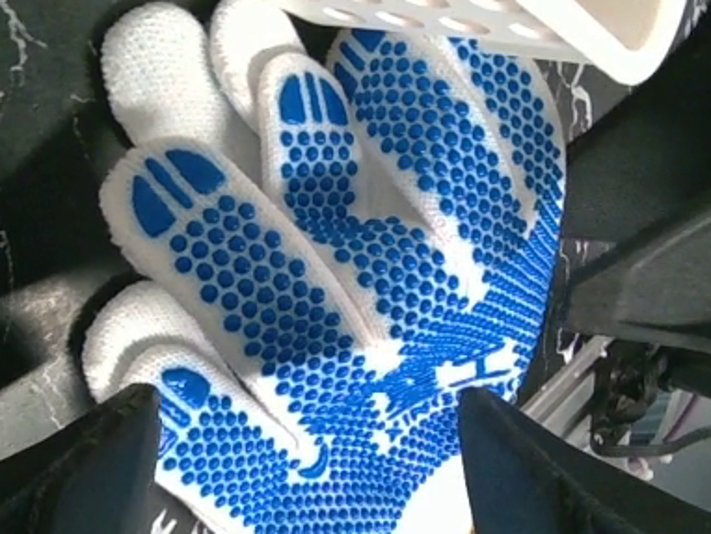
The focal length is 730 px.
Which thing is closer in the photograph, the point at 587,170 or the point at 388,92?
the point at 388,92

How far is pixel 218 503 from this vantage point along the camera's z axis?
0.592 feet

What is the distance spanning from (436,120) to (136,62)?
0.068 meters

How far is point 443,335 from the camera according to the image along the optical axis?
0.581 ft

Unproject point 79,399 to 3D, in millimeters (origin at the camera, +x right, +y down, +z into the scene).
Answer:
(-63, 30, 160)

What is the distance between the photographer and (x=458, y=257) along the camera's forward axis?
171 millimetres

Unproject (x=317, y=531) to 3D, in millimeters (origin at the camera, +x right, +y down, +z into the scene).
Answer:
(-11, 76, 206)

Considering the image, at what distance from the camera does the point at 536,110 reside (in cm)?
18.5

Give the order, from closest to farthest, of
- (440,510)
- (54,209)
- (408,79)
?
(54,209), (408,79), (440,510)

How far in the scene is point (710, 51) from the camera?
222 millimetres

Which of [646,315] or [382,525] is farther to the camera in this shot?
[382,525]

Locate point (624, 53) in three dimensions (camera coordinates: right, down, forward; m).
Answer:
(0.047, -0.037, 0.132)

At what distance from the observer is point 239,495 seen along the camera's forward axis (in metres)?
0.184

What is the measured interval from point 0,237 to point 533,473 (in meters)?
0.107

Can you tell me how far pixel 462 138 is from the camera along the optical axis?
6.77 inches

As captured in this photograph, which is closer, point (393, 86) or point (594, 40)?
point (594, 40)

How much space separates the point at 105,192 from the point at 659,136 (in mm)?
169

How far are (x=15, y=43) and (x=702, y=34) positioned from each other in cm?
19.2

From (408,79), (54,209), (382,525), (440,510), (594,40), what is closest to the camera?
(594,40)

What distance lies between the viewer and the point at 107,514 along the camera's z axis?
0.352ft

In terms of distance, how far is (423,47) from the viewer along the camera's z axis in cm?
17.4

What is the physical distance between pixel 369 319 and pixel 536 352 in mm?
204

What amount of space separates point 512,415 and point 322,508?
0.340ft
